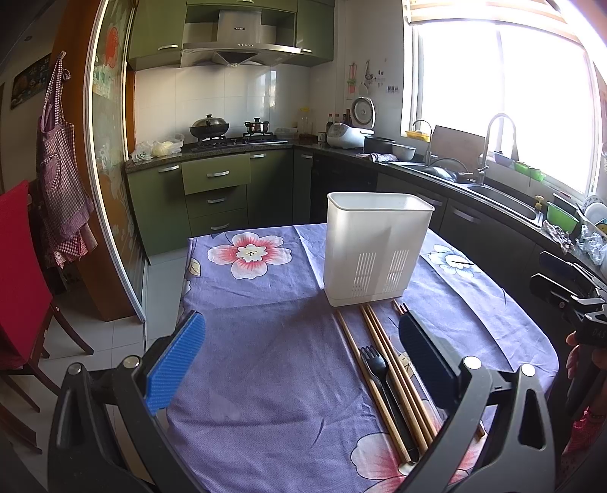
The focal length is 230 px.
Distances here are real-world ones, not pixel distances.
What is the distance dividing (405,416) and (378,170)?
106.3cm

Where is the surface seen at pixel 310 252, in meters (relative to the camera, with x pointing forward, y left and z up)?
(0.469, -0.020, -0.008)

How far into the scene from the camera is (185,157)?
4.355 feet

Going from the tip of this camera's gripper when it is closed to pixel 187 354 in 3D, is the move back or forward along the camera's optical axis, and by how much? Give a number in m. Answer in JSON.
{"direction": "back", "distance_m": 0.042}

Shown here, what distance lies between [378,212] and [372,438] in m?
0.251

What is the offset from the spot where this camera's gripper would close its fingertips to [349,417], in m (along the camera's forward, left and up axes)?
(0.061, -0.050, -0.140)

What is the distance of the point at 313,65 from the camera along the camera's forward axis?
5.913 ft

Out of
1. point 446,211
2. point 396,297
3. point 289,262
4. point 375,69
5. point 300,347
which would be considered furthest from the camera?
point 375,69

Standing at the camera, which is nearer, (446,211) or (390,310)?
(390,310)

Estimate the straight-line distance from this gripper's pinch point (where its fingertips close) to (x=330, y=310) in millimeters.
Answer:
213

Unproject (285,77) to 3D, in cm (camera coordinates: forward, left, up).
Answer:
(185.5, 15.5, 170.3)

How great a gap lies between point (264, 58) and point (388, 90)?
106.8cm

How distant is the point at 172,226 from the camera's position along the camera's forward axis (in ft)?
4.979

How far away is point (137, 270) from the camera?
1247 millimetres

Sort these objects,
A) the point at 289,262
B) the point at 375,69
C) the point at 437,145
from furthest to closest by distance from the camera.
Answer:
the point at 375,69 > the point at 437,145 > the point at 289,262

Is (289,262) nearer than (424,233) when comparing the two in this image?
No

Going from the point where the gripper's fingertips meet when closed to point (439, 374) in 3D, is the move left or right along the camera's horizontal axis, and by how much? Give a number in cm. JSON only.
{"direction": "right", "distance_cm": 5.1}

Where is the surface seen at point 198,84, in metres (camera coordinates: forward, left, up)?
(1.511, 0.895, 1.431)

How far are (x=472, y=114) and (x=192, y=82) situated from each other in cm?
216.4

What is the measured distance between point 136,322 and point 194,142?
59.99 inches

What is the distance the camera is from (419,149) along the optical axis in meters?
1.347

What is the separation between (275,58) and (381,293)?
2076mm

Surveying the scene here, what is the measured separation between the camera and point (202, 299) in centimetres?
33.8

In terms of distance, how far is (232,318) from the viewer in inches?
12.24

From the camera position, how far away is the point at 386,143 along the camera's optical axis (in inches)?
48.42

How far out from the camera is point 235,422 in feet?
0.597

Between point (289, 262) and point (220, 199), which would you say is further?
point (220, 199)
